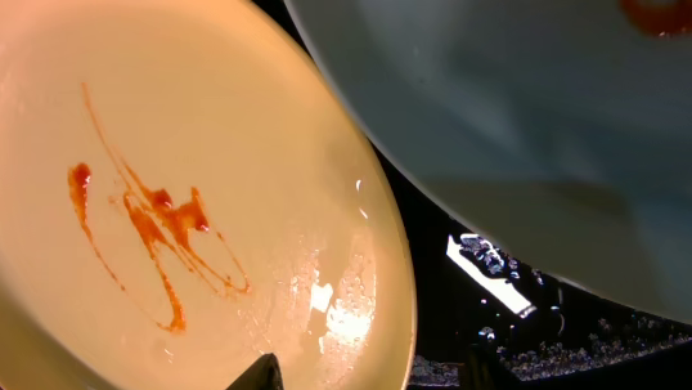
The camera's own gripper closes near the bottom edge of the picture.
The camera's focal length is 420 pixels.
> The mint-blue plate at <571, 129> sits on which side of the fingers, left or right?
Right!
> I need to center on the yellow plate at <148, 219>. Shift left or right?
Looks like left.
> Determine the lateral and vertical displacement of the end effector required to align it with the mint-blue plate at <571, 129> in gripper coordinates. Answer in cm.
Go 4.7 cm to the right and 5.3 cm up.
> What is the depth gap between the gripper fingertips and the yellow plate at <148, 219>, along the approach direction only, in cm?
5.6 cm along the approach axis.
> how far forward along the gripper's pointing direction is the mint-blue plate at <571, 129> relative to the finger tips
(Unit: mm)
I'd say 23 mm.
